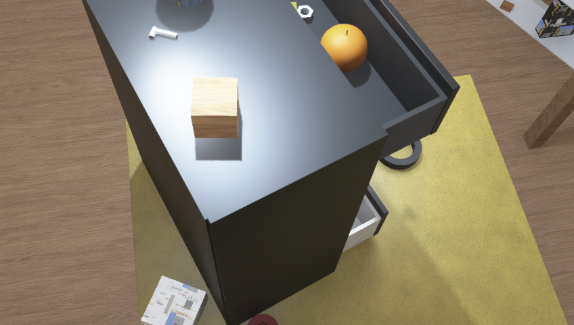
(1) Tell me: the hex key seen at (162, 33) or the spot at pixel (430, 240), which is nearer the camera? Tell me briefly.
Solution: the hex key seen at (162, 33)
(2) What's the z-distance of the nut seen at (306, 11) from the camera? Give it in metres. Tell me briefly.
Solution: Estimated at 1.02 meters.
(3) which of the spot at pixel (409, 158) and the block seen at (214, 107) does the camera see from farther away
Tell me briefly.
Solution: Looks like the spot at pixel (409, 158).
